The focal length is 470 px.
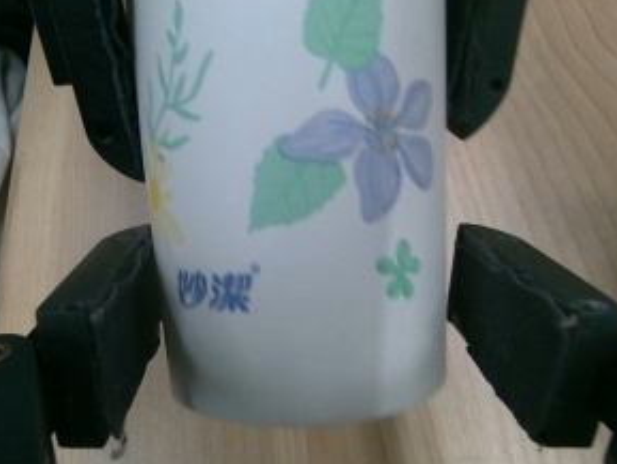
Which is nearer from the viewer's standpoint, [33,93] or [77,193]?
[77,193]

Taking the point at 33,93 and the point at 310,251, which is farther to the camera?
the point at 33,93

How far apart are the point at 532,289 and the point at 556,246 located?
0.105 meters

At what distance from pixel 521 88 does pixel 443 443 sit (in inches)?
5.36

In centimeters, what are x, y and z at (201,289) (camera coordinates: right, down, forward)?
(-1.6, 0.8, 6.7)

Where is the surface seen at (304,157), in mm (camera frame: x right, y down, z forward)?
(-1, -10, 62)

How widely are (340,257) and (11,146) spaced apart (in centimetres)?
21.5

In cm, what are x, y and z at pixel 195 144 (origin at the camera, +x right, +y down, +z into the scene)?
(-1.6, -1.2, 6.3)

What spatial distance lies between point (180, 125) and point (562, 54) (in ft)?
0.612

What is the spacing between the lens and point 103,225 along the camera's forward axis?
17.8 cm

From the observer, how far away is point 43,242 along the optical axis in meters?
0.177

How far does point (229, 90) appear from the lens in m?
0.061

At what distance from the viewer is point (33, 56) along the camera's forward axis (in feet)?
0.715

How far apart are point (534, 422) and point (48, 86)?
23.0 cm

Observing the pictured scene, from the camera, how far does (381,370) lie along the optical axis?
0.231ft

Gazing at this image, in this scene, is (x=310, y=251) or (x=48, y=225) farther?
(x=48, y=225)

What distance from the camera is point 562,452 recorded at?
14.0 cm

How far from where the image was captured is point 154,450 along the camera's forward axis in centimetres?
14.5

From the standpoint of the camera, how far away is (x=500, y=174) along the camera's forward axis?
0.176 metres

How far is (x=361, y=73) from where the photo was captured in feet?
0.205

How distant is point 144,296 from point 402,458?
0.102 meters

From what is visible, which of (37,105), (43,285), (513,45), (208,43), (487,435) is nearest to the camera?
(208,43)

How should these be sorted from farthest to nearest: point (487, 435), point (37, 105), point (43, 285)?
point (37, 105)
point (43, 285)
point (487, 435)
